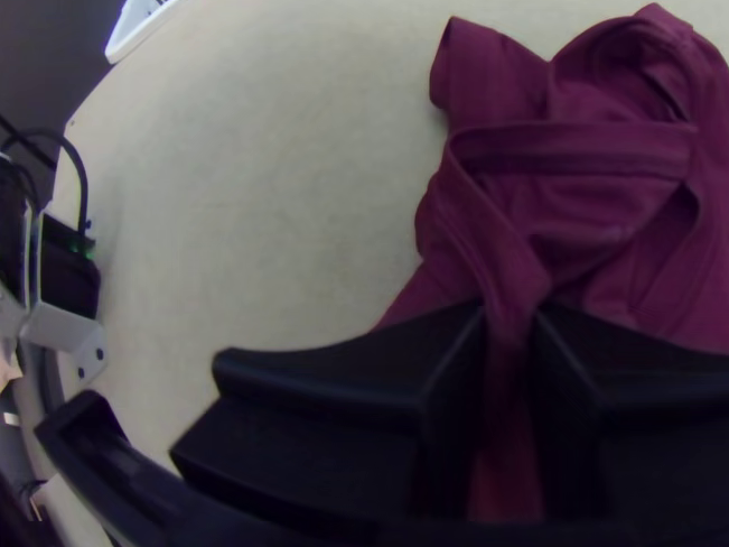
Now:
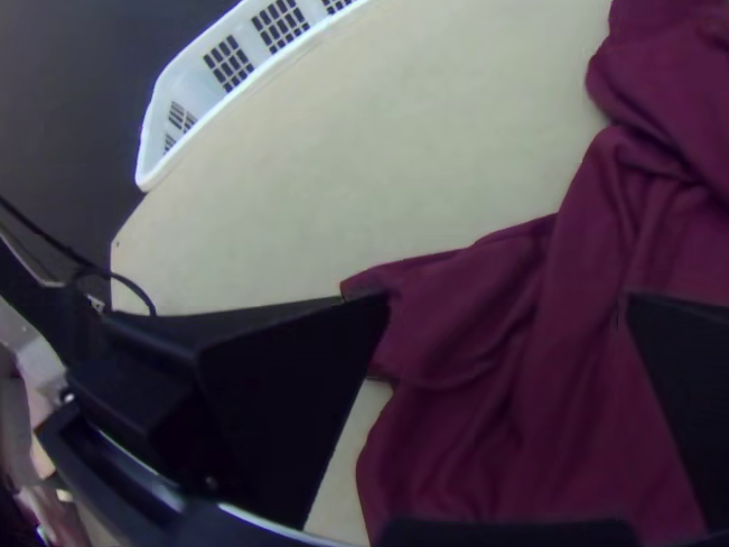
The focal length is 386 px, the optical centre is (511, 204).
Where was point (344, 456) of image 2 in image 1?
hidden
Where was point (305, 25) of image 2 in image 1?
out of view
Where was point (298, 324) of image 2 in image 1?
on the gripper
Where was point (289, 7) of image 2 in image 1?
out of view
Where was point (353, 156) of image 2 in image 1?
[361, 16]
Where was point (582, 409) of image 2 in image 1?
hidden
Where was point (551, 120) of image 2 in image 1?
[608, 13]
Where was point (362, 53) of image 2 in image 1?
out of view
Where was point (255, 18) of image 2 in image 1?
out of view
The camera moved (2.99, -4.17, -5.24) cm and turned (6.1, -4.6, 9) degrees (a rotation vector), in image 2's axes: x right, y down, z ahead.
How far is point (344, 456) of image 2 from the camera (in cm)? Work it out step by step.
Same point in image 1: hidden, so can't triangulate
Depth ≈ 17.0 cm
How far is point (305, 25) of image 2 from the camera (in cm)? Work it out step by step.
Same point in image 1: out of view, so can't triangulate
Depth ≈ 65.2 cm
